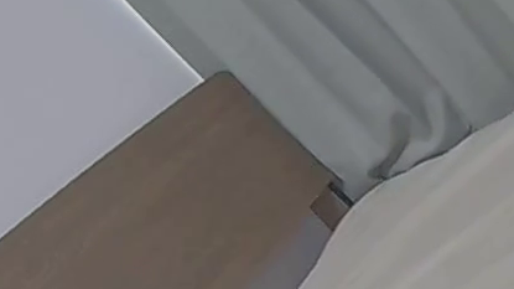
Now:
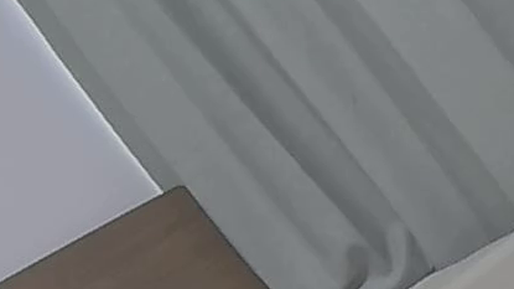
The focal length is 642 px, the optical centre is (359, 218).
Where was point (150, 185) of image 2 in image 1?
[191, 73]
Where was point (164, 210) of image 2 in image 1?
[212, 94]
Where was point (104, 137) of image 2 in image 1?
[139, 30]
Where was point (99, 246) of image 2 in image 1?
[158, 135]
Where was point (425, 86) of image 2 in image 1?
out of view
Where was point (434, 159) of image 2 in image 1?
[468, 27]
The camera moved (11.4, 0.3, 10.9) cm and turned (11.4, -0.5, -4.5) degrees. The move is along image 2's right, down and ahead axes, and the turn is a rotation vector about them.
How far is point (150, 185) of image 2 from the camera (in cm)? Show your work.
Match in image 1: (191, 73)
Lens distortion: too large to triangulate
Depth ≈ 152.4 cm
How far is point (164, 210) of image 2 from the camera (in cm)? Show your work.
Match in image 1: (212, 94)
Lens distortion: small
Corrected for the turn = (212, 94) rotated by (-11.4, 0.5, 4.5) degrees = (226, 213)
Disparity in x = 226 − 164 = 62 px
Pixels from centre = 226 − 359 = -133 px
Depth = (focal length × move right − pixels from centre × move ahead) ÷ disparity = (642 × 11.4 − (-133) × 10.9) ÷ 62 = (7318.8 − (-1449.7)) ÷ 62 = 8768.5 ÷ 62 = 141.4 cm
